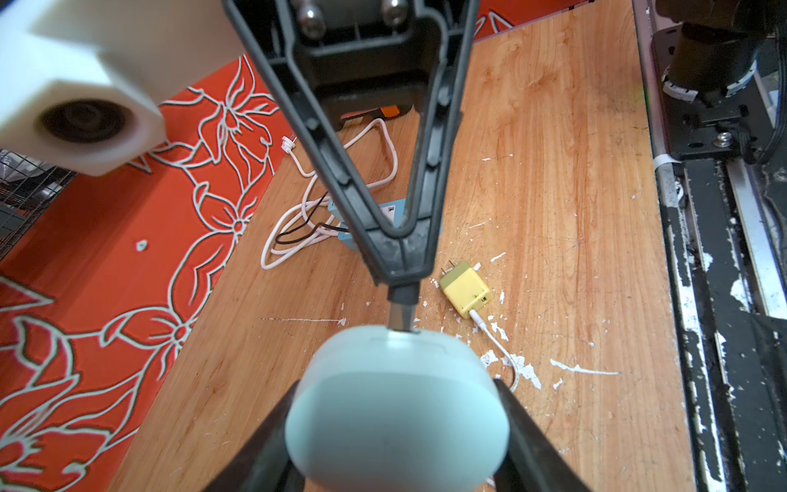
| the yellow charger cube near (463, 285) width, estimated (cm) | 4.0 |
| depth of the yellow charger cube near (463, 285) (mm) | 298 |
